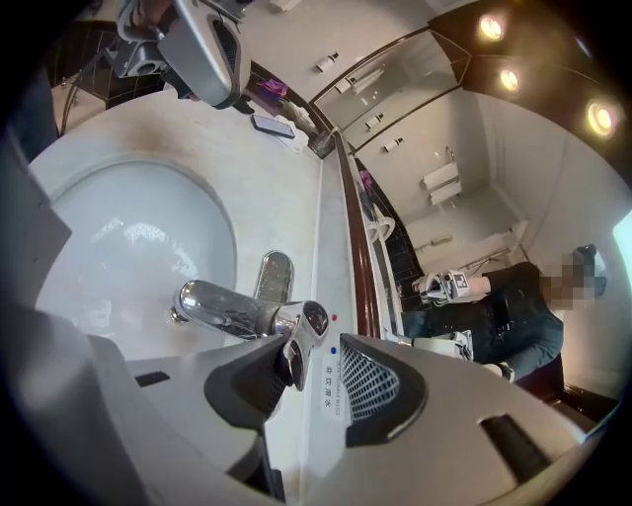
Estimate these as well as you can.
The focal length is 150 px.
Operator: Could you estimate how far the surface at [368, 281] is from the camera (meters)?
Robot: approximately 0.222 m
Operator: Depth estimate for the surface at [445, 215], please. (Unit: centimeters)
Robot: approximately 130.0 cm
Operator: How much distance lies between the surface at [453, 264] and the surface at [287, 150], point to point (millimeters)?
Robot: approximately 1886 mm
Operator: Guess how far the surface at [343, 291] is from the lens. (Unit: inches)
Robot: approximately 9.8 in
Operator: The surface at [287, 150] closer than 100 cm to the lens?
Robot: yes
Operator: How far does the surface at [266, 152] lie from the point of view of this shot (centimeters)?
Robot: approximately 37.1 cm
